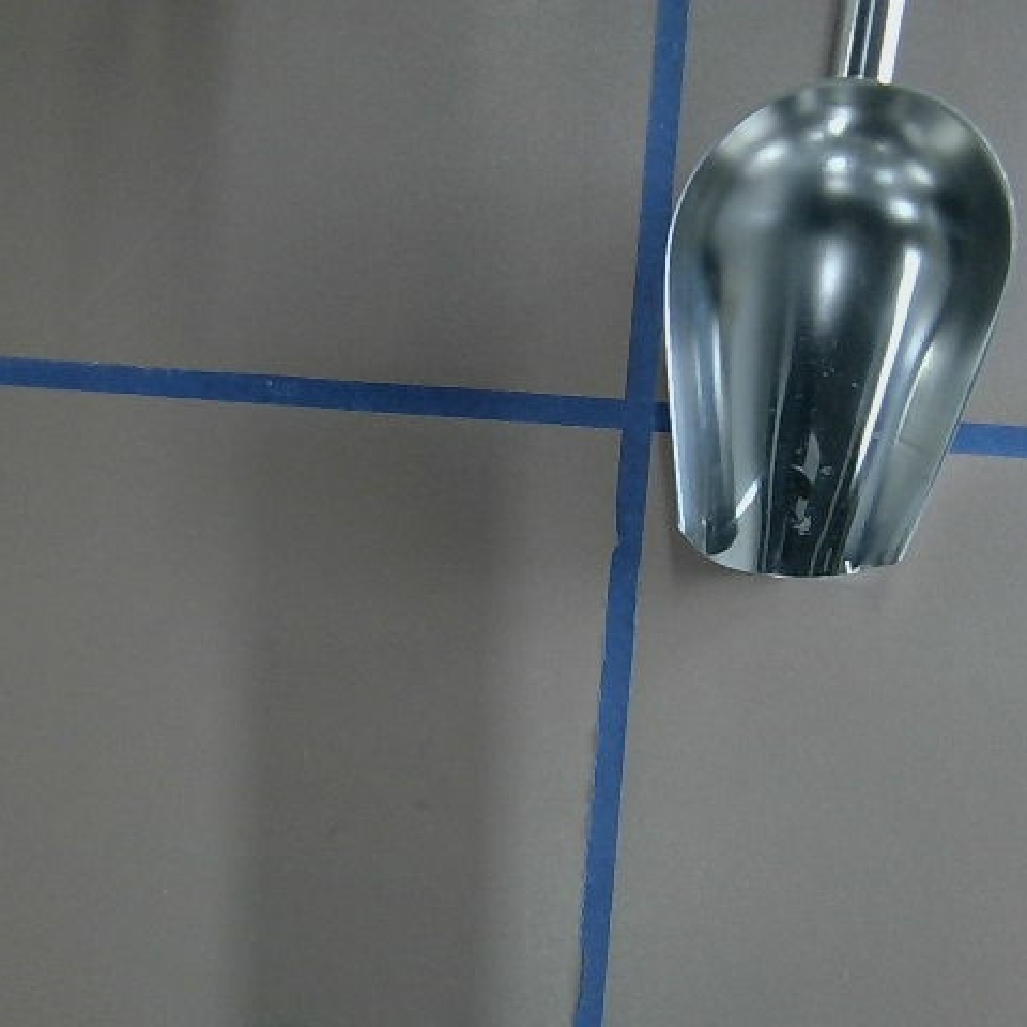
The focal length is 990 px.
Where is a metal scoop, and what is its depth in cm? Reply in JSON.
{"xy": [837, 324], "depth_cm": 29.5}
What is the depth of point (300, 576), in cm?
34.2
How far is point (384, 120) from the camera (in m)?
0.333
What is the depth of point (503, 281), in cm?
33.2
